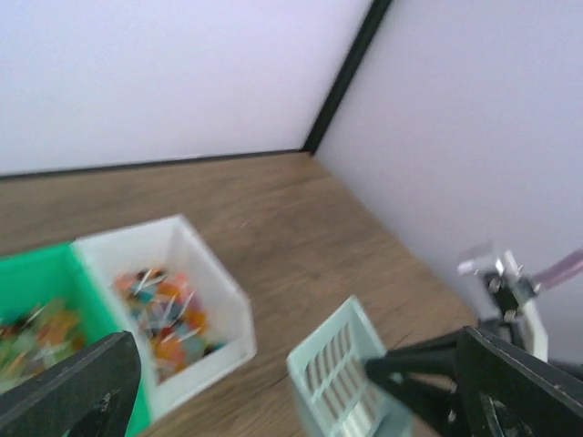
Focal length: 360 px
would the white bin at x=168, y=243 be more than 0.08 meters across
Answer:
Yes.
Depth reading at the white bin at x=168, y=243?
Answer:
The white bin at x=168, y=243 has a depth from the camera of 0.434 meters.
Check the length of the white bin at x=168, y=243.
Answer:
At its longest, the white bin at x=168, y=243 measures roughly 0.186 meters.
